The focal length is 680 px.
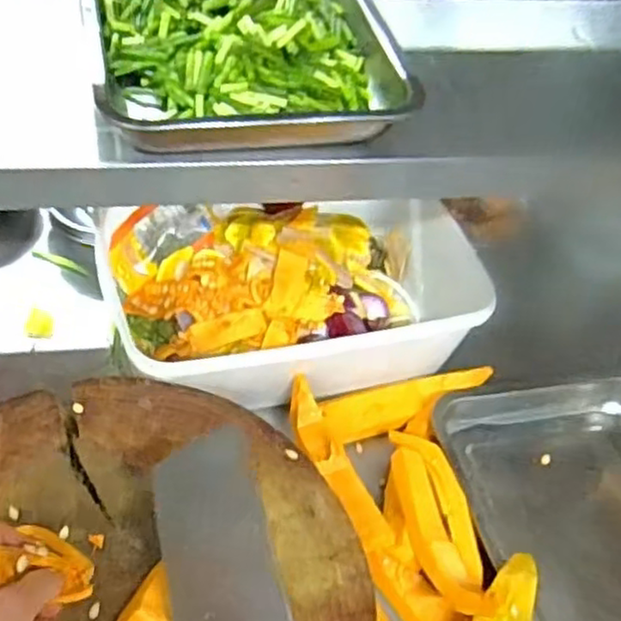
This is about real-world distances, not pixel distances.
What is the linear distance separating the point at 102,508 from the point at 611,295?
77.1 cm

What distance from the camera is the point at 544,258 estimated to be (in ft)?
3.32

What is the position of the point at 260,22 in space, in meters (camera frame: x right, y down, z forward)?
(-0.047, -0.233, 0.612)

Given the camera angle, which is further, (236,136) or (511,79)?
(511,79)

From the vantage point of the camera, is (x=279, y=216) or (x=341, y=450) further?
(x=279, y=216)

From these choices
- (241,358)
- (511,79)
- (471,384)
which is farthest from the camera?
(511,79)

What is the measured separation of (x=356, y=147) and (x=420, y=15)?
0.85 metres

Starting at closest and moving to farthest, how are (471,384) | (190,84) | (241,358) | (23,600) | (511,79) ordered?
(23,600)
(190,84)
(241,358)
(471,384)
(511,79)

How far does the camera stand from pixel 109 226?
0.77 m

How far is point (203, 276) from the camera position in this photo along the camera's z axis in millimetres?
725

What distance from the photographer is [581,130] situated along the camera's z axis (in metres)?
0.94

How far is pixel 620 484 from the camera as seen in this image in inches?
30.67

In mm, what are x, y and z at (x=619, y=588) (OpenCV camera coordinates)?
(307, 283, 702)

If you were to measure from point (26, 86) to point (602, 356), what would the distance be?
92.2 centimetres

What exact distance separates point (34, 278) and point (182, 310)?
0.23m

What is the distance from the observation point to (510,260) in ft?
3.31

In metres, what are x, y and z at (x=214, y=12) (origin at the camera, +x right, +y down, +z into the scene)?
(-0.089, -0.253, 0.634)

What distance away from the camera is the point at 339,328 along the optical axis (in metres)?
0.75

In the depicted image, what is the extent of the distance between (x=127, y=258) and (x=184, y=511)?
1.260 ft

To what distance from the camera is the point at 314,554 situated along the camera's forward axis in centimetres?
52.8

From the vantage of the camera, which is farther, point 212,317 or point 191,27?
point 212,317

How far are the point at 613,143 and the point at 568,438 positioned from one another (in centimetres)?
37.5

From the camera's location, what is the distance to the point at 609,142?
36.94 inches
